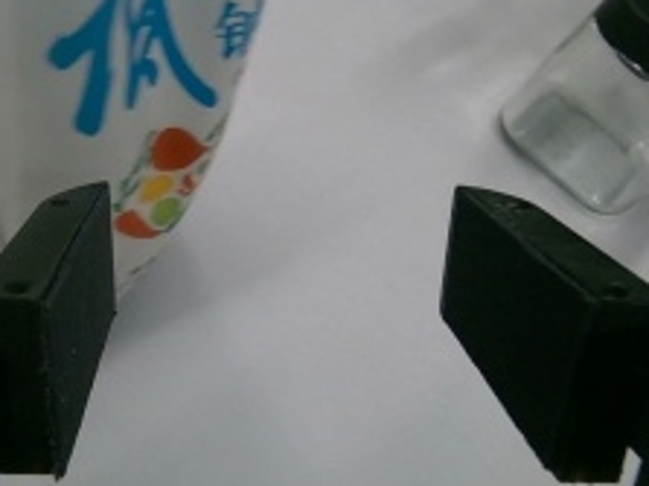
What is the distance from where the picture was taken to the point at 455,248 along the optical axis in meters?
0.109

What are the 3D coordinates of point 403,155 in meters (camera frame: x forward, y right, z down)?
(0.284, 0.033, -0.038)

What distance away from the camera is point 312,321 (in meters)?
0.224

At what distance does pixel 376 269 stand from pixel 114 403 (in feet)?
0.363

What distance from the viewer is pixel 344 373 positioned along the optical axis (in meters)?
0.218

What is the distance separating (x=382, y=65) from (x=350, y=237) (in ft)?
0.346

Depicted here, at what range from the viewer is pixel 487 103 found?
326 millimetres

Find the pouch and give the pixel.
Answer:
(126, 48)

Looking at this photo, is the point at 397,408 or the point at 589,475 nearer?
the point at 589,475

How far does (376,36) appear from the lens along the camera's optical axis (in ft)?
1.054

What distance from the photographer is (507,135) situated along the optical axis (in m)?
0.311

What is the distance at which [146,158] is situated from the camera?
5.77 inches

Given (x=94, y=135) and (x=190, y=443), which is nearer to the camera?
(x=94, y=135)

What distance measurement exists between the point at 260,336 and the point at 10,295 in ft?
0.489

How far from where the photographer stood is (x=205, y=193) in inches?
9.17

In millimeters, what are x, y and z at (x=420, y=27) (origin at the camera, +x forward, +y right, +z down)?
(339, 49, -113)

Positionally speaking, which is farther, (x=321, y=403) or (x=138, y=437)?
(x=321, y=403)

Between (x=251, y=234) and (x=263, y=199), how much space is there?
1.8 centimetres
